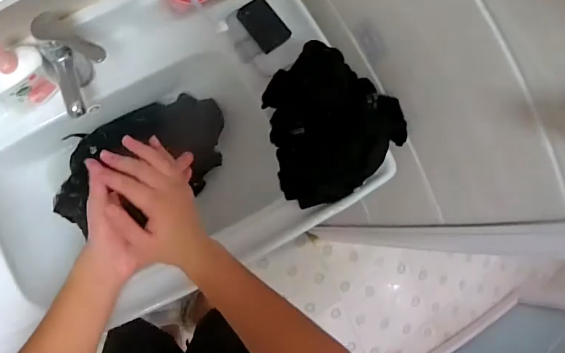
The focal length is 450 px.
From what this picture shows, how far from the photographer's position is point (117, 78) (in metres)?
0.719

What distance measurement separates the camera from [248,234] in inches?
28.91

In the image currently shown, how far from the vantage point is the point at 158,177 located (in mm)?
500

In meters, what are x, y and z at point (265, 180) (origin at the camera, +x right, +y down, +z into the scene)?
(-0.028, 0.006, 0.735)

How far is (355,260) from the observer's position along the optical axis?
1.588 m

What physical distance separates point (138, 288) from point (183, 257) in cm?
26.7

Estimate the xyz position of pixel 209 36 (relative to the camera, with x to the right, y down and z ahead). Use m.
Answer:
(-0.123, -0.248, 0.771)

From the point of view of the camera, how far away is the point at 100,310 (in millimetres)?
453

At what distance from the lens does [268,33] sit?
29.02 inches

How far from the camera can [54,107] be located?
0.661m

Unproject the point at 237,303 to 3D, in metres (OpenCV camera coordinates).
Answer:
(-0.044, 0.141, 0.490)

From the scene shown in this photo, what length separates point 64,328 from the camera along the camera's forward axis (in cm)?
41.0

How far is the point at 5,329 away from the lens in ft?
1.980
